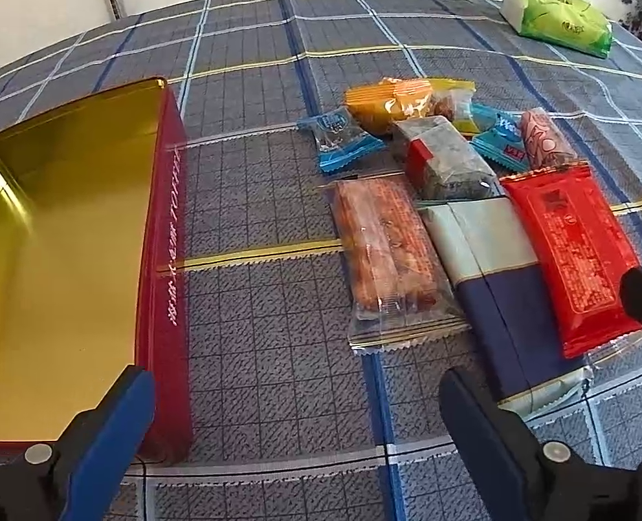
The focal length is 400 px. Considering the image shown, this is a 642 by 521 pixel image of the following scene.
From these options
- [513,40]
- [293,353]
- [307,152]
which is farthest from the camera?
[513,40]

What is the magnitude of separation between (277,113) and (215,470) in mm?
242

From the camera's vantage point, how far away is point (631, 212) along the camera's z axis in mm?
219

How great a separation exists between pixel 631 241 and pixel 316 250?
0.212 m

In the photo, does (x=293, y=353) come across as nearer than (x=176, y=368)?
No

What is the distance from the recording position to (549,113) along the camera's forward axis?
0.286 metres

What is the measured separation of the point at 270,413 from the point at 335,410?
2.8 centimetres

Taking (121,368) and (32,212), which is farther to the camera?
(32,212)

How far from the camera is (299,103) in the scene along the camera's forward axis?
291 millimetres

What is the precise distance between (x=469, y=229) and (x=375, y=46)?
9.76 inches

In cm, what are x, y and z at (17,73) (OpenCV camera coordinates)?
(-45.8, -29.0, 42.6)

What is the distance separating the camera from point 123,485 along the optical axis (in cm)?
13.9

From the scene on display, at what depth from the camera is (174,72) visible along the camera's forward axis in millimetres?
341

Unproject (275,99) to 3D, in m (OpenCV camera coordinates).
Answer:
(-0.035, -0.127, 0.295)

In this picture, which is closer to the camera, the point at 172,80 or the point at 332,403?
the point at 332,403

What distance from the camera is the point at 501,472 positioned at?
0.229ft

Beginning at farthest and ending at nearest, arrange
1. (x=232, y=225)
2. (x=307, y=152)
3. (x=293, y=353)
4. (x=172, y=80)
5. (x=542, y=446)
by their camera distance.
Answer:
1. (x=172, y=80)
2. (x=307, y=152)
3. (x=232, y=225)
4. (x=293, y=353)
5. (x=542, y=446)

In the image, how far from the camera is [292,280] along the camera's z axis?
0.199 metres

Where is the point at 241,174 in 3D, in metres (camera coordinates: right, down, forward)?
(-0.050, -0.055, 0.245)

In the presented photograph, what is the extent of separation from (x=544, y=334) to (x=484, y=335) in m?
0.030

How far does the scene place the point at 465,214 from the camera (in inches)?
7.86

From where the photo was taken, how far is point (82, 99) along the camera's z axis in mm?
234

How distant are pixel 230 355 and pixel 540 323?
144 millimetres
